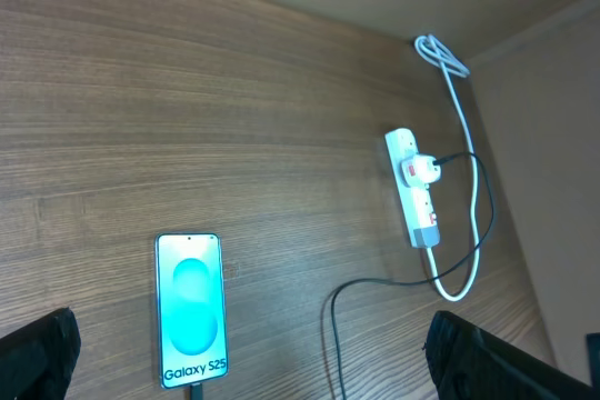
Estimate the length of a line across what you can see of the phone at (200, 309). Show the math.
Actual size ≈ 6.7 cm
Edge pixels: (158, 311), (224, 308)
Size in the image = √((224 - 158)² + (311 - 308)²) = 66 px
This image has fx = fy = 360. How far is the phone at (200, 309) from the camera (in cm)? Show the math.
Distance = focal length × actual size / size in the image = 360 × 6.7 / 66 = 36.5 cm
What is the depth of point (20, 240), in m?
0.30
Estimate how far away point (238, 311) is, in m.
0.40
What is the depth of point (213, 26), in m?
0.47
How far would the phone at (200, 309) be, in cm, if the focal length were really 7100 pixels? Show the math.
Distance = focal length × actual size / size in the image = 7100 × 6.7 / 66 = 720.8 cm
